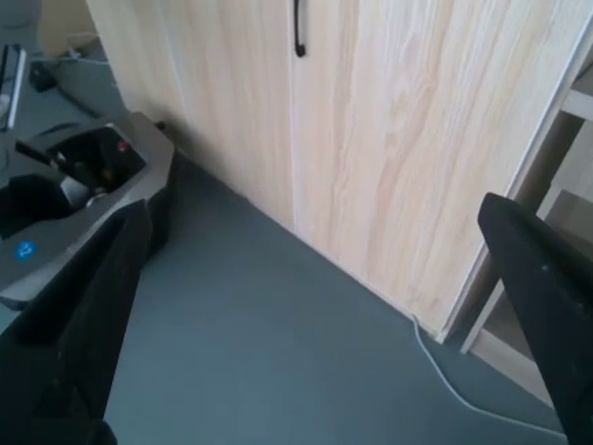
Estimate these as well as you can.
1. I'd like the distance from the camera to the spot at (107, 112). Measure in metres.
1.441 metres, roughly.
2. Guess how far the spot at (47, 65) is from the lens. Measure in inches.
Roughly 62.4 inches.
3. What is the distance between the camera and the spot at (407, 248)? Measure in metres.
The spot at (407, 248) sits about 0.903 metres away.
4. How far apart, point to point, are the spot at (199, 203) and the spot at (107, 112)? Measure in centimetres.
Roughly 48.3 centimetres.
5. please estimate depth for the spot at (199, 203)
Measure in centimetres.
Around 127.6 centimetres.
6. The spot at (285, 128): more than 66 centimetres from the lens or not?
yes
